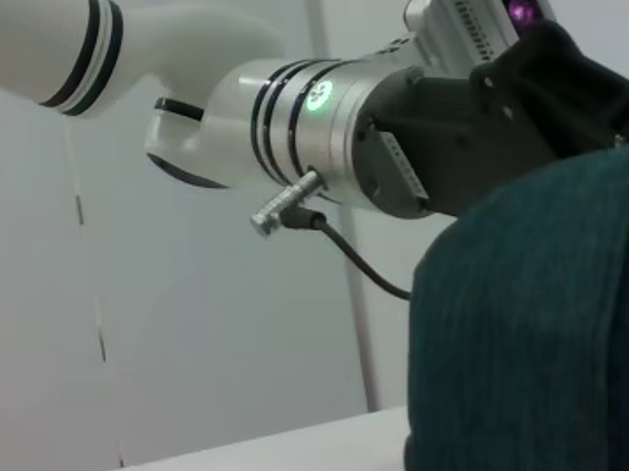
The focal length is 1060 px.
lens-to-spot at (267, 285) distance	139cm
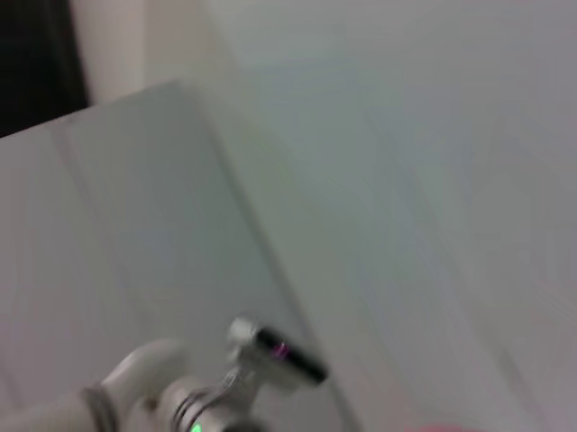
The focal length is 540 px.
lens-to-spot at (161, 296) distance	133cm
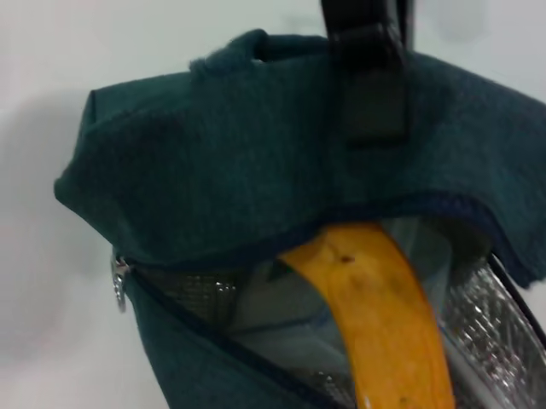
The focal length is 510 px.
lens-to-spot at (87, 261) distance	34cm
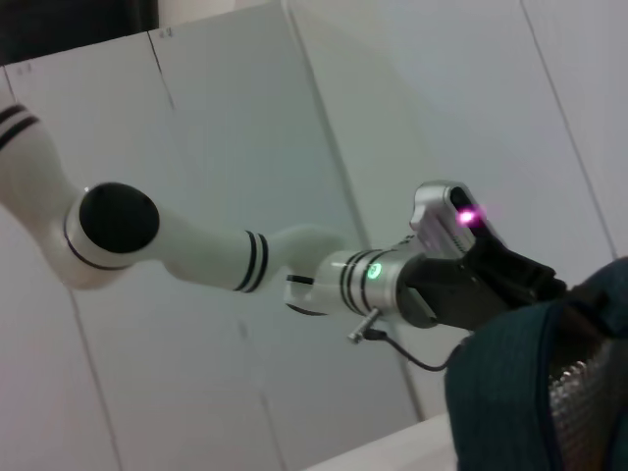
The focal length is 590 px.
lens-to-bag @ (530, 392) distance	21cm
